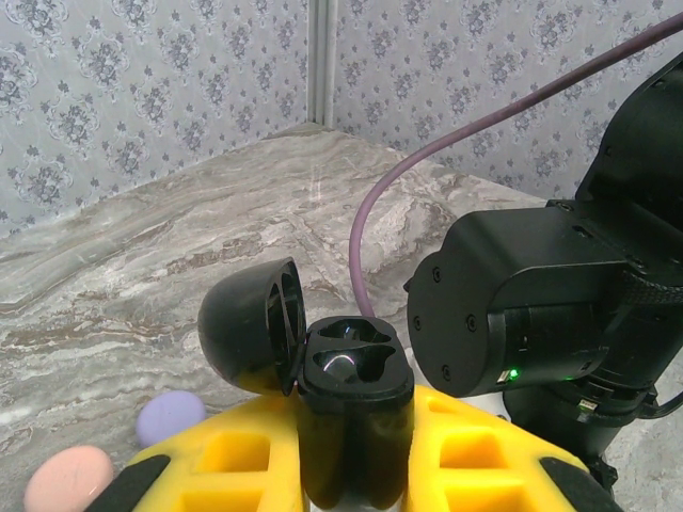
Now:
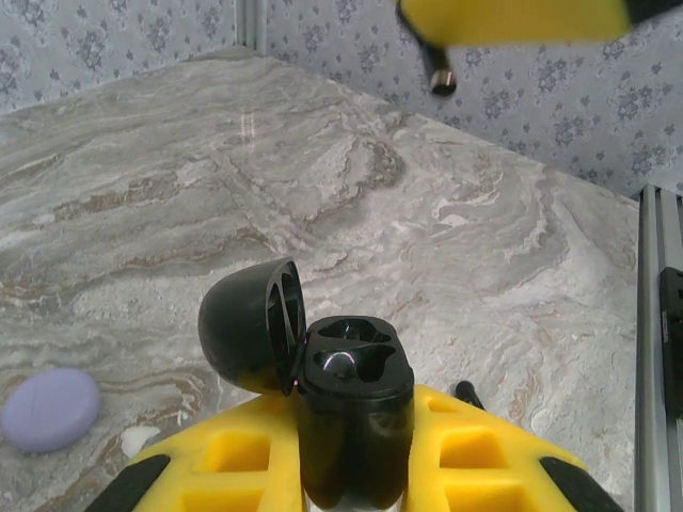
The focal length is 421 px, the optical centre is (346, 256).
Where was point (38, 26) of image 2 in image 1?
[158, 121]
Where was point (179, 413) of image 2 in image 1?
hidden
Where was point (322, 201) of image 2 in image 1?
[384, 256]
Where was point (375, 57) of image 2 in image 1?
[430, 126]
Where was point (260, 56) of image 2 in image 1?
[328, 130]
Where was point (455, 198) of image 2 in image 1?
hidden
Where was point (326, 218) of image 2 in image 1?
[387, 271]
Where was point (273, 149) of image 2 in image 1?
[341, 212]
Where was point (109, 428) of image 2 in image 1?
hidden
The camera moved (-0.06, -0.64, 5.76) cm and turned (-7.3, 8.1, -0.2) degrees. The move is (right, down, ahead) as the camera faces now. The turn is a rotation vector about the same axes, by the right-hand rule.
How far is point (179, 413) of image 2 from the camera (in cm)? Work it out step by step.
In image 1: hidden, so can't triangulate
Depth by eye ≈ 26.9 cm
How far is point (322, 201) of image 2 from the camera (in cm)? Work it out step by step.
In image 1: (384, 256)
Lens distortion: small
Without the rotation = (384, 256) rotated by (7.3, -8.1, 0.2) degrees = (324, 202)
Shift in x = 324 - 322 = 2 px, too small to triangulate
Depth by eye ≈ 45.8 cm
